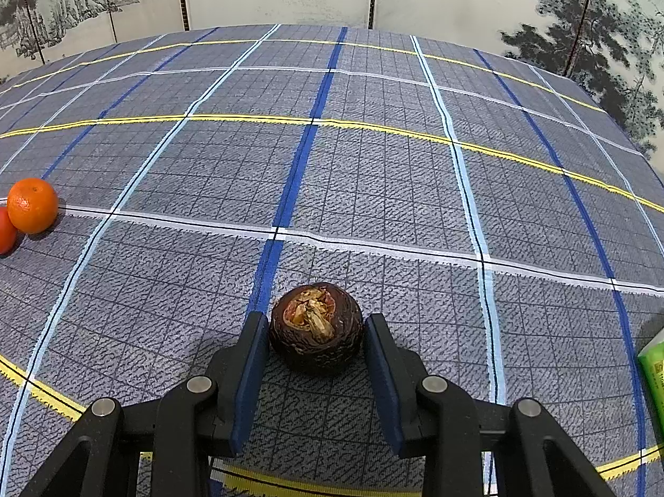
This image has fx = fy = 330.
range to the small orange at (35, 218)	144 millimeters
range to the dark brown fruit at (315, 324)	104 millimeters
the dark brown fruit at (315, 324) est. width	32 millimeters
